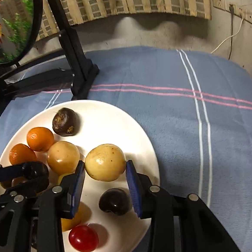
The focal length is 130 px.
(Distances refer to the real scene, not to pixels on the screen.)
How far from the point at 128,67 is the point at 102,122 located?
0.17m

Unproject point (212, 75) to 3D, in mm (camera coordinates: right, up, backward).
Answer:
(189, 107, -226)

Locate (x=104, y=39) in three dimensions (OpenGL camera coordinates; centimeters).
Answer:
(-12.2, 59.1, -75.9)

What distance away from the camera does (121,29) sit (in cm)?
68.5

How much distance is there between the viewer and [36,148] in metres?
0.16

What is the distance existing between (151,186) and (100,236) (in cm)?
9.1

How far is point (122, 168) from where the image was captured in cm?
11.5

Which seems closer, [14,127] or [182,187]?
[182,187]

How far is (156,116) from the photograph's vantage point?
0.19 meters

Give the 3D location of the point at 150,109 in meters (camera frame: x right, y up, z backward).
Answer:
(0.037, 0.025, -0.201)

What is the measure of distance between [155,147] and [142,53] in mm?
267

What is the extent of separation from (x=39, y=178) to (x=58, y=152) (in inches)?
1.65

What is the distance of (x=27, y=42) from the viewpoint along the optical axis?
0.18m

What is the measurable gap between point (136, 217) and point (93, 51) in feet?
1.55

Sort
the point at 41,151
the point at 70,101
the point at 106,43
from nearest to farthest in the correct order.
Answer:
the point at 41,151 → the point at 70,101 → the point at 106,43

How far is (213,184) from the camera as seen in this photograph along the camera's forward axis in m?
0.12

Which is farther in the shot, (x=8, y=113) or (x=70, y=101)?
(x=8, y=113)

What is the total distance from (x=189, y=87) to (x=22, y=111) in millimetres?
382

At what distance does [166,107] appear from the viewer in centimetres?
19.7

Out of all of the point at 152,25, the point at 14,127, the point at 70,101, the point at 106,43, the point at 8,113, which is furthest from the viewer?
the point at 106,43

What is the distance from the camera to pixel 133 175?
9.7 cm

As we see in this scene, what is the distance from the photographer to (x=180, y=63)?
0.858 ft

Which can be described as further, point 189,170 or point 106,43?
point 106,43
